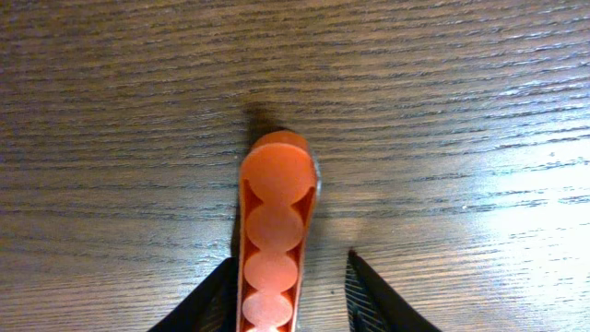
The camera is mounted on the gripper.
From the lens, pixel (x=522, y=290) is about 9.5 cm away.
The distance of pixel (x=104, y=102) from pixel (x=315, y=84) is about 5.5 cm.
Depth-wise, of pixel (x=280, y=216) and pixel (x=180, y=283), the nearer is pixel (x=280, y=216).
Pixel (x=180, y=283) and pixel (x=11, y=114) sit about 6.9 cm from each other.
From the lens, pixel (x=104, y=102) is about 7.7 cm away.
